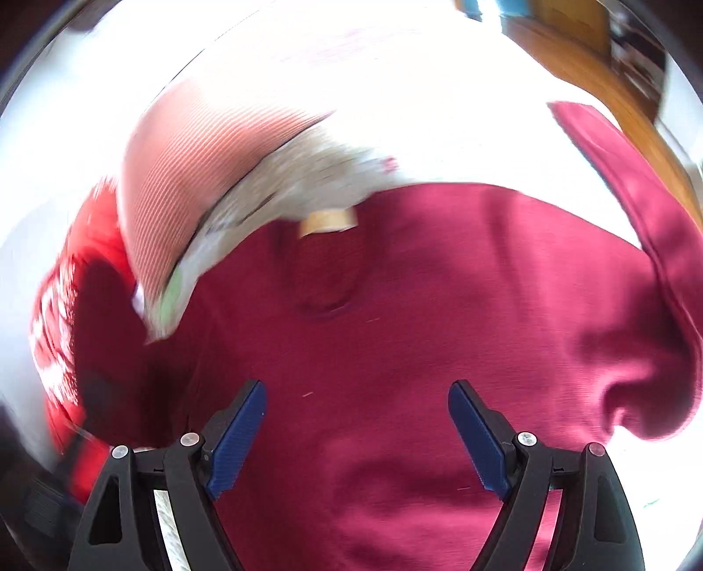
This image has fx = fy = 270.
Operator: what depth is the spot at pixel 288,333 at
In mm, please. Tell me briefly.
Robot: Roughly 212 mm from the viewpoint.
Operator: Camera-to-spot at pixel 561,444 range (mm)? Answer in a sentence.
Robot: I'd say 103 mm.
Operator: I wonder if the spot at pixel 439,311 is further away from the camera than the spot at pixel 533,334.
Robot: Yes
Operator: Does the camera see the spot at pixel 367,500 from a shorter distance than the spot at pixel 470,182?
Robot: Yes
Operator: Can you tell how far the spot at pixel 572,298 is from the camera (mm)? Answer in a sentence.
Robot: It's 123 mm away.
